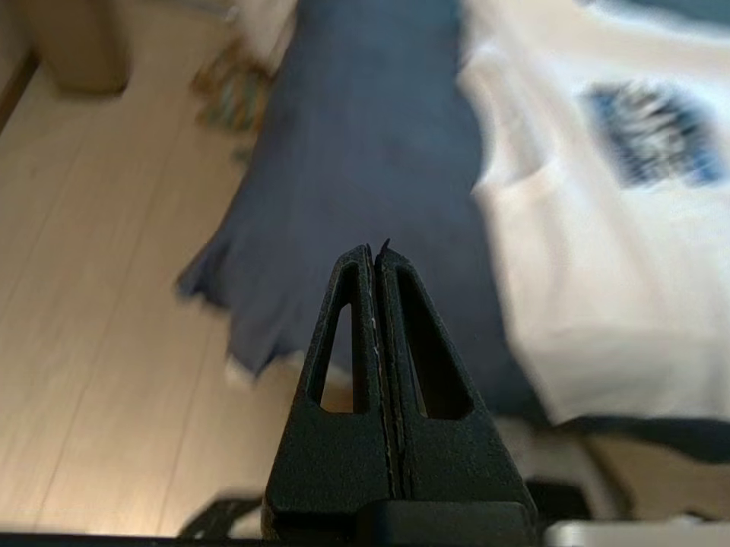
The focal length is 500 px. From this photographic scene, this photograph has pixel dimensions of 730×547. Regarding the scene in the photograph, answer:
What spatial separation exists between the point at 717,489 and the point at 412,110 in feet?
3.762

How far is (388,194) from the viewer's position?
49.8 centimetres

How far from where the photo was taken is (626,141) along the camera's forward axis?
0.569m

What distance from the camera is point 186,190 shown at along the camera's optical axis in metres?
1.189

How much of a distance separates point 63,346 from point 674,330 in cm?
106.9

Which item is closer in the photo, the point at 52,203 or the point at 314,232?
the point at 314,232

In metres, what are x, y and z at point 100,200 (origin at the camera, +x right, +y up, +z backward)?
(-0.633, 0.174, -1.137)

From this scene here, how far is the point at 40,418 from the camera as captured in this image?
936 millimetres

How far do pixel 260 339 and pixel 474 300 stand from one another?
24.3cm

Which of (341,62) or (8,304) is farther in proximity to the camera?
(8,304)

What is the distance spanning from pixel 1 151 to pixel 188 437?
837mm

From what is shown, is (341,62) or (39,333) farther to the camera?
(39,333)

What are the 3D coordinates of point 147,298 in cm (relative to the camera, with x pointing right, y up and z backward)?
(-48.8, -5.6, -107.0)

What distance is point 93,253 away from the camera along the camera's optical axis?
1086mm

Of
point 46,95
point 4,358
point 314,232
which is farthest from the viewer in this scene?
point 46,95

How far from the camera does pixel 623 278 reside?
0.503 metres

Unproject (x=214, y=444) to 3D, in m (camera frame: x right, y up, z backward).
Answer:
(-0.307, -0.350, -0.981)

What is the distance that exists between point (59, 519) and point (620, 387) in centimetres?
97.5

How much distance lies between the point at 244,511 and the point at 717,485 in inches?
40.81

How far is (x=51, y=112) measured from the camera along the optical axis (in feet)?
3.935

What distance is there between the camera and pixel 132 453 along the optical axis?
0.945 metres

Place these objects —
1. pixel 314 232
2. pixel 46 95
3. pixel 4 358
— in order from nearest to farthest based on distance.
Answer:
pixel 314 232, pixel 4 358, pixel 46 95

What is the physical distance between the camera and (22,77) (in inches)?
48.38
